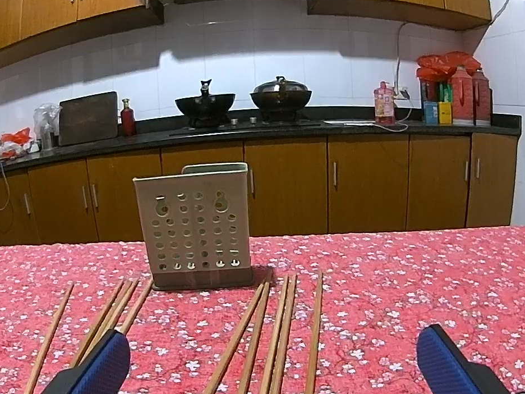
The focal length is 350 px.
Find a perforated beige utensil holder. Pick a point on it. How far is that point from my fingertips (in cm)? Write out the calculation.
Where the fingertips would meet: at (277, 326), depth ≈ 12.9 cm
Perforated beige utensil holder: at (195, 224), depth ≈ 39.5 cm
Ahead = object depth - fingertip depth = 39.5 - 12.9 = 26.6 cm
Right of the fingertips ≈ -9.3 cm
Down from the fingertips ≈ -4.4 cm
Total distance = sqrt(ahead^2 + right^2 + down^2) = sqrt(26.6^2 + (-9.3)^2 + (-4.4)^2) = 28.5 cm
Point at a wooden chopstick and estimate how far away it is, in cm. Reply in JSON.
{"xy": [55, 321], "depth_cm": 32.9}
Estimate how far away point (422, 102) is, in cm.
198.7
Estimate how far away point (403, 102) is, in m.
2.024
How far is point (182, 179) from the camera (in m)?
0.373
